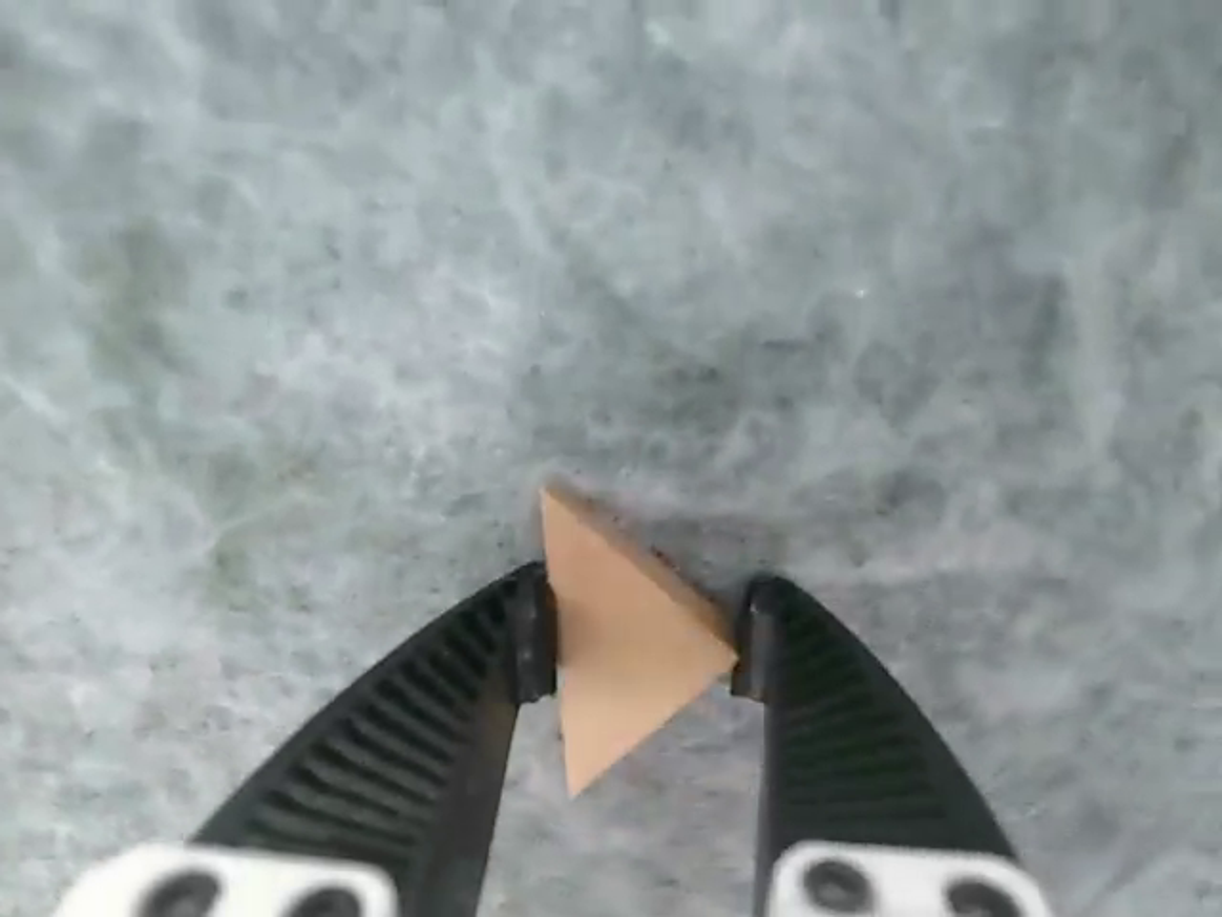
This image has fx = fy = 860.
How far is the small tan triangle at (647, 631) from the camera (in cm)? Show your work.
Actual size ≈ 2.3 cm
Opposite edges: (558, 640), (727, 624)
Size in pixels = √((727 - 558)² + (640 - 624)²) = 170 px
Distance from the camera = focal length × actual size / size in pixels = 860 × 2.3 / 170 = 11.6 cm
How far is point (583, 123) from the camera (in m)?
0.099
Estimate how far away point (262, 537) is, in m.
0.119
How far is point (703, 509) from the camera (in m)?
0.117
